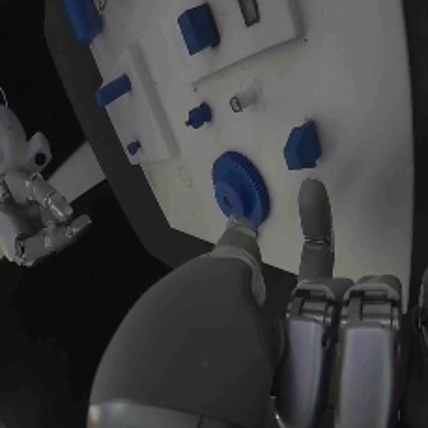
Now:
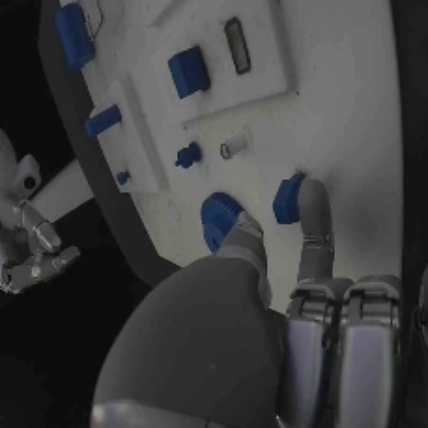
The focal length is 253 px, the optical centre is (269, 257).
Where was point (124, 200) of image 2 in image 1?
[134, 173]
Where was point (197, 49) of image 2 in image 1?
[206, 6]
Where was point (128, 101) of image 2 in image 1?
[137, 69]
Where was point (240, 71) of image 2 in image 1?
[249, 23]
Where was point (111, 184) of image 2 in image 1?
[121, 156]
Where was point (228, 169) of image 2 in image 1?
[239, 124]
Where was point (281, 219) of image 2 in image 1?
[291, 165]
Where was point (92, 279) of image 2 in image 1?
[105, 259]
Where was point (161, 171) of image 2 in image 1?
[172, 136]
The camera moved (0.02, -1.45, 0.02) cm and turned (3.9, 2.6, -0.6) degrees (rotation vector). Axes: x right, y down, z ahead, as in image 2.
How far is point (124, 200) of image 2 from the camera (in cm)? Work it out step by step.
Match in image 1: (134, 173)
Lens distortion: too large to triangulate
Depth by eye: about 39.9 cm
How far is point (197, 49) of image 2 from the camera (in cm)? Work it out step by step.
Match in image 1: (206, 6)
Lens distortion: too large to triangulate
Depth by eye: about 12.9 cm
